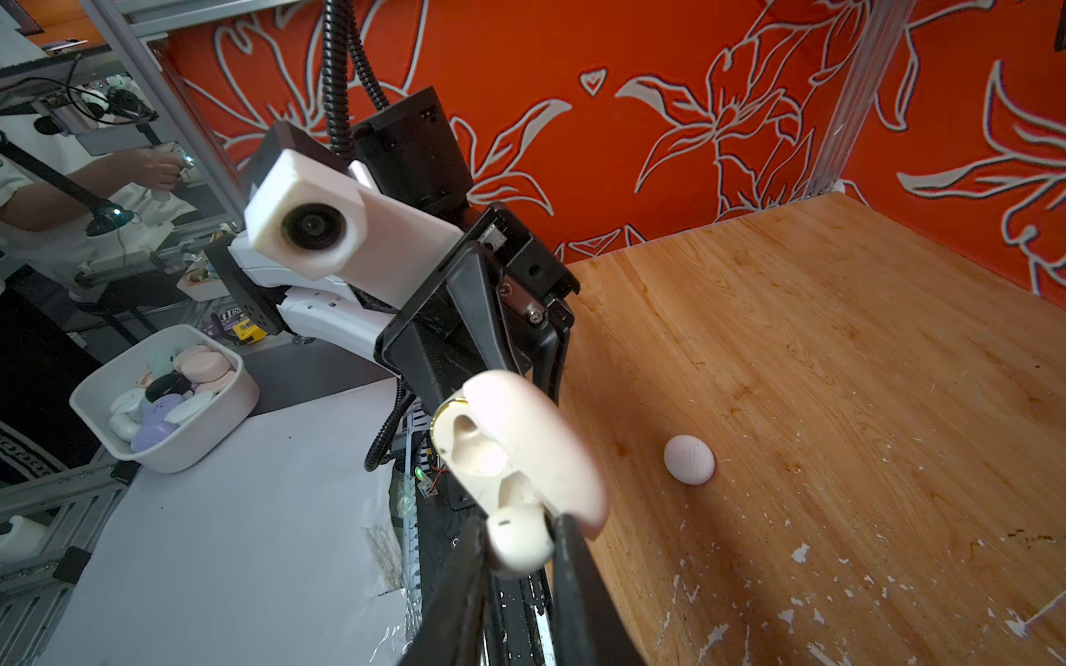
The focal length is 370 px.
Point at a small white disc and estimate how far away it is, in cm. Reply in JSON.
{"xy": [686, 454], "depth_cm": 39.5}
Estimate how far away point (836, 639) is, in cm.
29.7
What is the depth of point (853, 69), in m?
0.65
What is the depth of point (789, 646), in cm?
29.8
